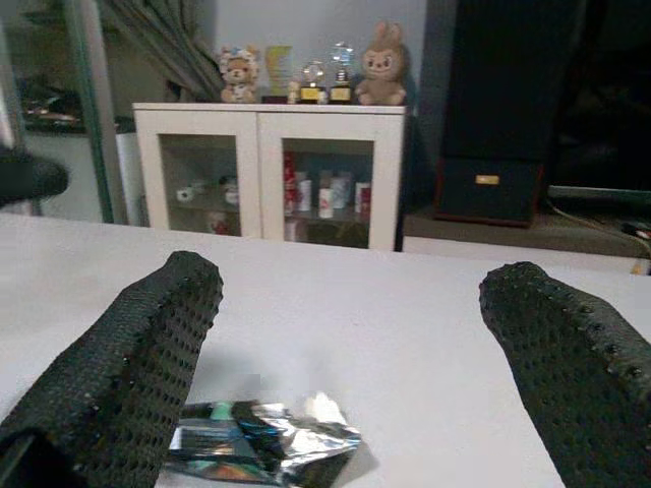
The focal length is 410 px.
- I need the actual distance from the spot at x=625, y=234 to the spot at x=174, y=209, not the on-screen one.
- 112.5 centimetres
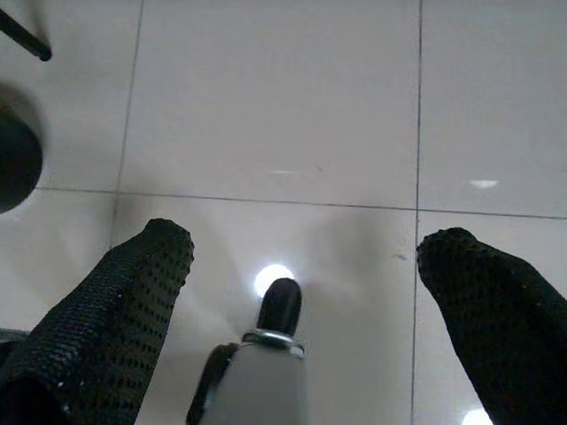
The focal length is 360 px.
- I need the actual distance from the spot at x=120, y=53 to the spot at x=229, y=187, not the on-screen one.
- 35.9 centimetres
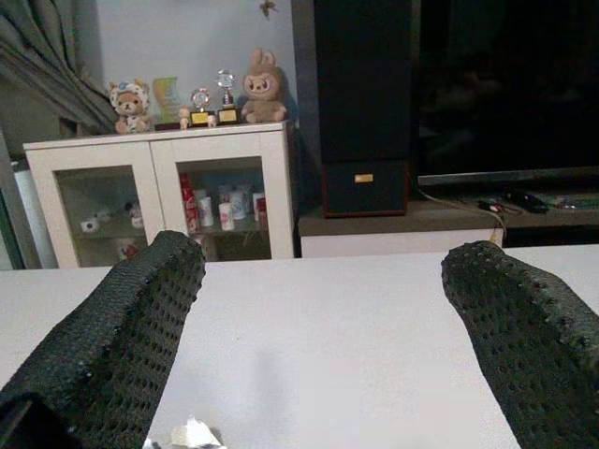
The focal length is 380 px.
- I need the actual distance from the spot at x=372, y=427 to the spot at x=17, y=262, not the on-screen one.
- 169.0 centimetres
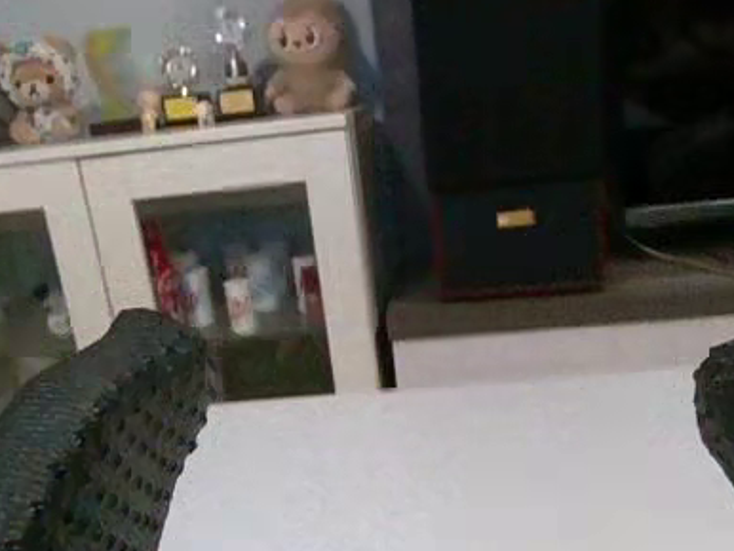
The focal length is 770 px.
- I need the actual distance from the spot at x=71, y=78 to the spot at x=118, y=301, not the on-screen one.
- 39.1 centimetres
